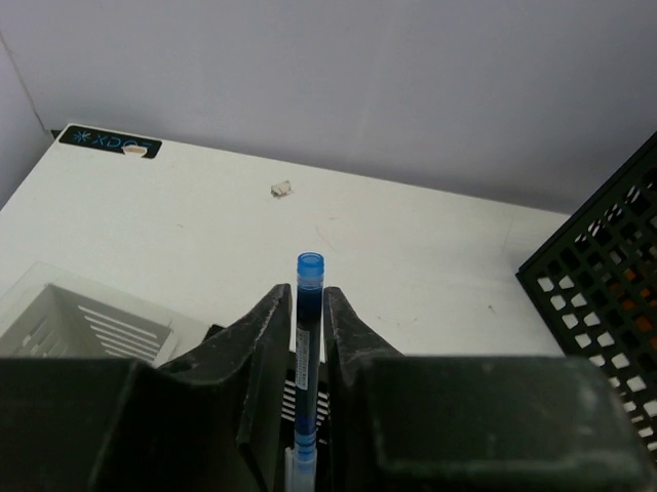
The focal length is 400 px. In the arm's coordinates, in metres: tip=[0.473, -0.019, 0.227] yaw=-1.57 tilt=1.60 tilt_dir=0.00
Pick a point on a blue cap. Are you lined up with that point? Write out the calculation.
Blue cap: at (309, 261)
Where the gripper would land if it went straight down: (306, 295)
Offset right in the picture: about 0.000 m
Offset up in the picture: about 0.007 m
Picture right, in the arm's axes = (cos(yaw), sin(yaw)) = (cos(-1.57), sin(-1.57)) = (0.001, -1.000)
Picture up, in the arm's axes = (-sin(yaw), cos(yaw)) = (1.000, 0.001)
Move = offset right * picture right + offset up * picture up = 0.000 * (0.001, -1.000) + 0.007 * (1.000, 0.001) = (0.007, 0.000) m
Goal = tip + move = (0.473, -0.019) + (0.007, 0.000) = (0.480, -0.019) m
Length of the move = sqrt(0.007^2 + 0.000^2) = 0.007 m
Lined up (within 0.02 m)? 0.007 < 0.02, so yes
